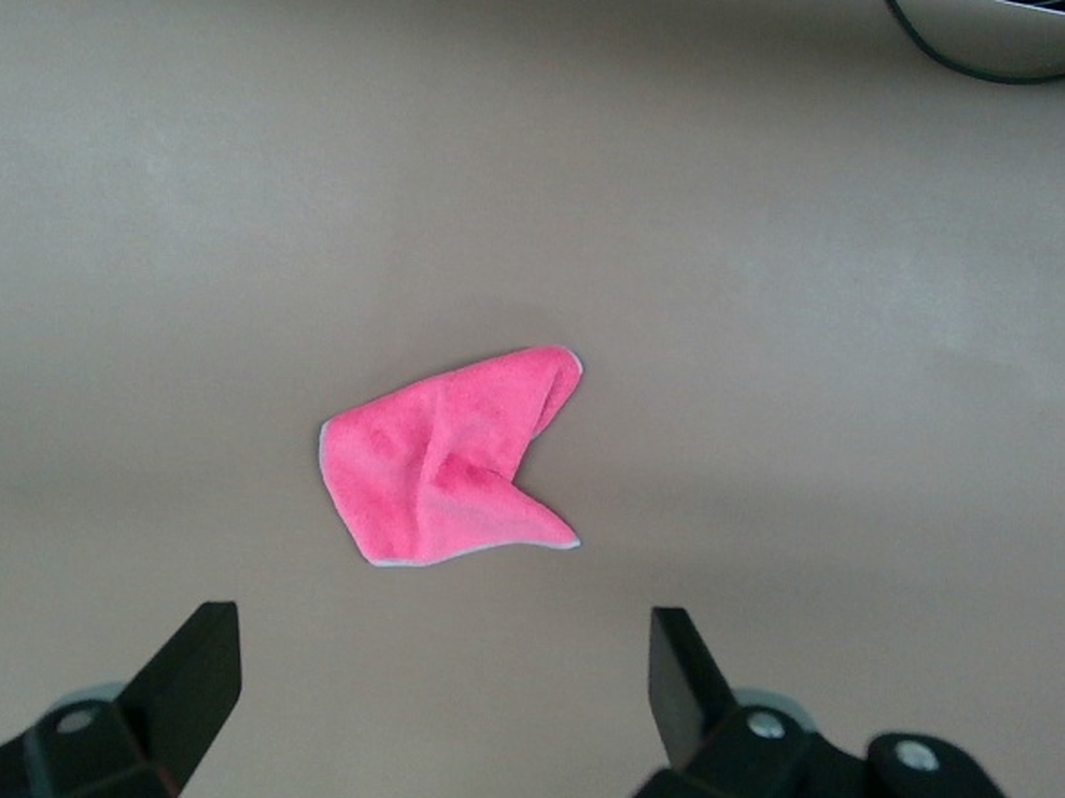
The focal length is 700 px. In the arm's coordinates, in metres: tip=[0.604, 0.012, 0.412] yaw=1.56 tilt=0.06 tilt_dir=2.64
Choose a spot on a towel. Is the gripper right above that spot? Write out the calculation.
Towel: at (417, 463)
Spot straight below the gripper: (464, 413)
Offset right in the image ≈ -0.038 m
Offset up in the image ≈ -0.041 m
Image right, in the arm's axes = (cos(yaw), sin(yaw)) = (cos(1.56), sin(1.56)) = (0.011, 1.000)
Image up, in the arm's axes = (-sin(yaw), cos(yaw)) = (-1.000, 0.011)
Move = offset right * image right + offset up * image up = -0.038 * (0.011, 1.000) + (-0.041) * (-1.000, 0.011) = (0.041, -0.038) m
Goal = tip + move = (0.604, 0.012) + (0.041, -0.038) = (0.645, -0.026) m
Distance to move = sqrt(0.041^2 + (-0.038)^2) = 0.056 m
Lined up (within 0.02 m)? 0.056 >= 0.02, so no
